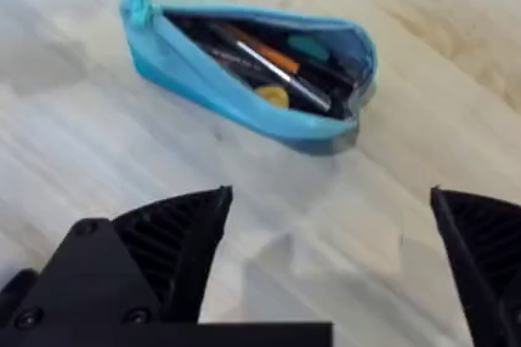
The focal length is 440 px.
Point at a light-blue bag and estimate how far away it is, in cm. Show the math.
Position in the image: (171, 61)
Endpoints: (120, 15), (362, 96)
Apparent span = √((362 − 120)² + (96 − 15)²) = 255 px
Actual span ≈ 22.6 cm
Depth = focal length × actual span / apparent span = 440 × 22.6 / 255 = 39.0 cm
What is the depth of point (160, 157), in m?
0.425
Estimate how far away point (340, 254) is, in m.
0.419
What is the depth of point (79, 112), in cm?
42.7
